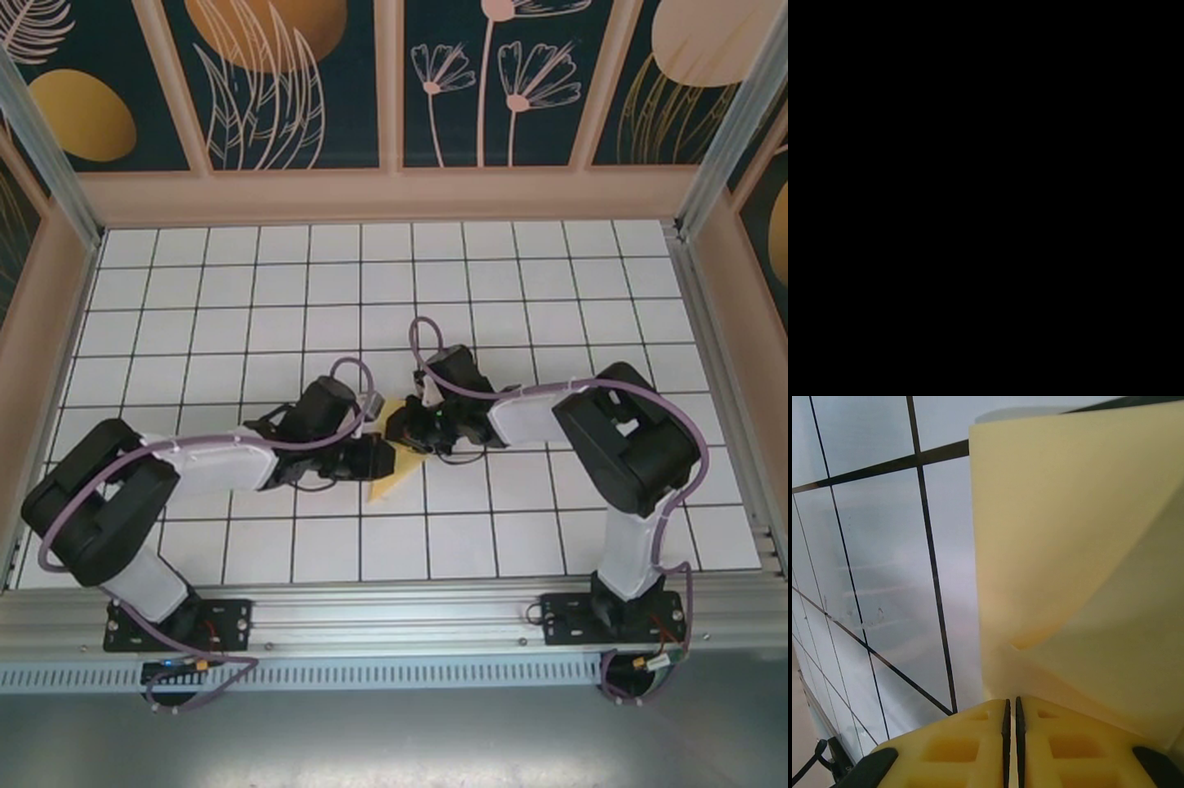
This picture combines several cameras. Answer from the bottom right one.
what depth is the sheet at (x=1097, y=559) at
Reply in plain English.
The camera is 0.063 metres from the sheet at (x=1097, y=559).
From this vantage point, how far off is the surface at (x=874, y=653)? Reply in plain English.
I'd estimate 0.201 metres.
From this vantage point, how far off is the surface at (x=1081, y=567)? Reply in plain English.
The surface at (x=1081, y=567) sits about 0.067 metres away.
